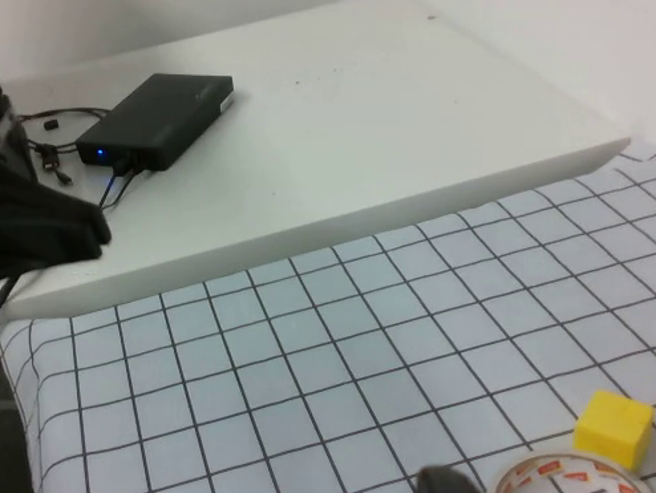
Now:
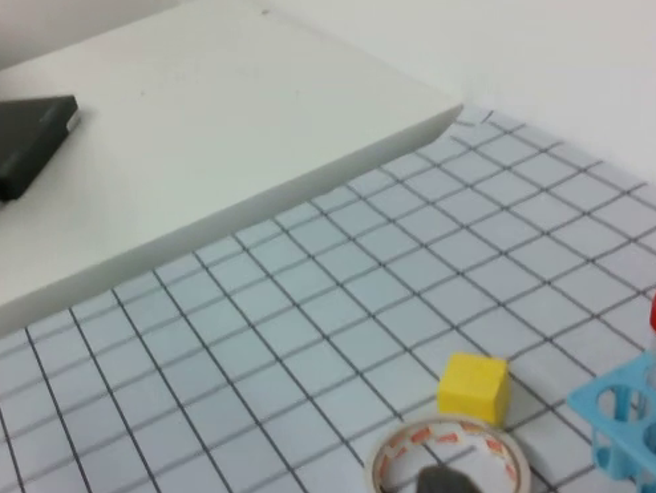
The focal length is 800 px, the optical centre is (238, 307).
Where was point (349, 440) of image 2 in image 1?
[472, 460]
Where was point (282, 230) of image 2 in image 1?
[424, 238]
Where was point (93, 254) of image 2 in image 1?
[231, 234]
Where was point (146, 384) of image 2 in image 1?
[270, 368]
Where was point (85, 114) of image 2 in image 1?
[239, 97]
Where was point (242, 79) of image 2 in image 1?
[400, 81]
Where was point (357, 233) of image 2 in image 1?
[504, 252]
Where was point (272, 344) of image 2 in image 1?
[401, 350]
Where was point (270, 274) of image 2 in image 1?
[407, 280]
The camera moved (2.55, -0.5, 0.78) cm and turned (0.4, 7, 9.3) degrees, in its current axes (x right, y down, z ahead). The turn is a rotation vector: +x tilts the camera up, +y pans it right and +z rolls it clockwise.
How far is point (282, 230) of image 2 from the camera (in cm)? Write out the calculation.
In image 1: (424, 238)
Lens distortion: small
With the camera's turn undone = (424, 238) rotated by (-0.4, -7, -9.3) degrees = (311, 224)
Shift in x = 311 - 282 = 29 px
Pixels from centre = 311 - 238 = 73 px
Depth = (focal length * move right - pixels from centre * move ahead) / shift = (800 * 2.55 - 73 * 0.78) / 29 = (2040 - 56.94) / 29 = 1983.06 / 29 = 68.4 cm
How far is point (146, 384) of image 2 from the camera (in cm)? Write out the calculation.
In image 1: (270, 368)
Lens distortion: small
With the camera's turn undone = (270, 368) rotated by (-0.4, -7, -9.3) degrees = (182, 376)
Shift in x = 182 - 146 = 36 px
Pixels from centre = 182 - 238 = -56 px
Depth = (focal length * move right - pixels from centre * move ahead) / shift = (800 * 2.55 - (-56) * 0.78) / 36 = (2040 - (-43.68)) / 36 = 2083.68 / 36 = 57.9 cm
